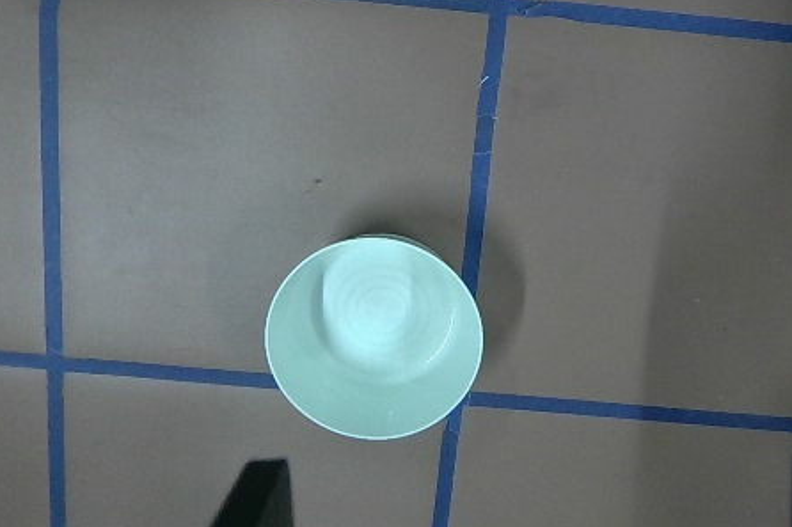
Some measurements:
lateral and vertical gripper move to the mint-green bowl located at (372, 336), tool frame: 76 millimetres to the left / 77 millimetres down
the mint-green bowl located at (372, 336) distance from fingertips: 350 millimetres
